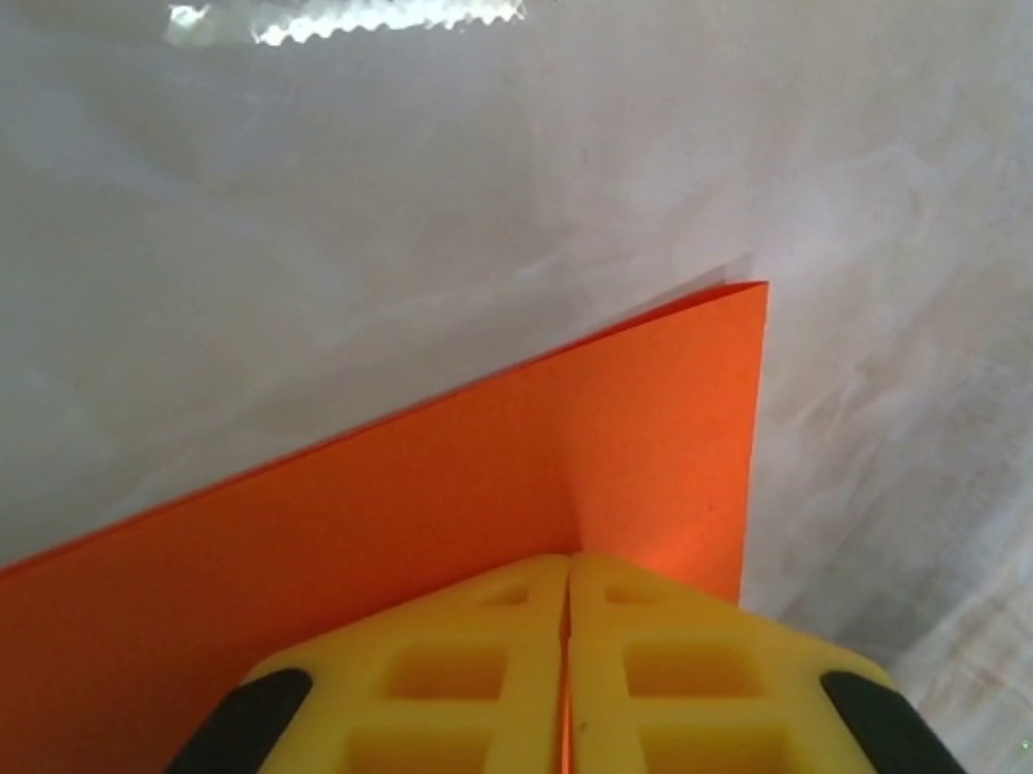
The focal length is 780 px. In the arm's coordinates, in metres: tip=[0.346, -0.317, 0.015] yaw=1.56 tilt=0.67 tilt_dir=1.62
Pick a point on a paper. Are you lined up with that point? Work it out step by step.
Paper: pixel (535, 458)
Spot straight below the gripper: (562, 586)
Gap right in the image ~ -0.004 m
Gap up in the image ~ 0.021 m
Image right, in the arm's axes = (cos(yaw), sin(yaw)) = (cos(1.56), sin(1.56)) = (0.011, 1.000)
Image up, in the arm's axes = (-sin(yaw), cos(yaw)) = (-1.000, 0.011)
Move = gap right * image right + gap up * image up = -0.004 * (0.011, 1.000) + 0.021 * (-1.000, 0.011) = (-0.021, -0.004) m
Target = tip + move = (0.346, -0.317) + (-0.021, -0.004) = (0.325, -0.321) m
Length of the move = sqrt((-0.021)**2 + (-0.004)**2) = 0.021 m
Lined up (within 0.02 m)? 0.021 >= 0.02, so no
